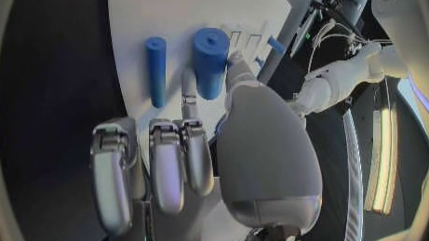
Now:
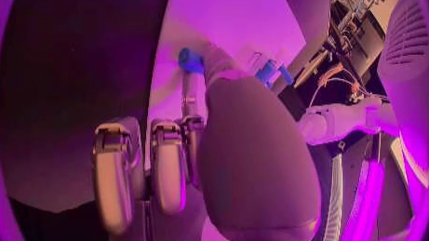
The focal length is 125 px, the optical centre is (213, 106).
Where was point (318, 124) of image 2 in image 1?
[321, 88]
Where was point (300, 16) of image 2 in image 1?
out of view
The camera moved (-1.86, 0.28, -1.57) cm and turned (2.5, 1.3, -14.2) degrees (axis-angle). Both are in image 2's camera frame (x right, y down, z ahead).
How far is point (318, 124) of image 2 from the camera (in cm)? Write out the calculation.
Same point in image 1: (321, 88)
Lens distortion: too large to triangulate
Depth by eye: about 34.7 cm
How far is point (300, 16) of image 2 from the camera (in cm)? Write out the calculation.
Same point in image 1: out of view, so can't triangulate
Depth by eye: about 16.9 cm
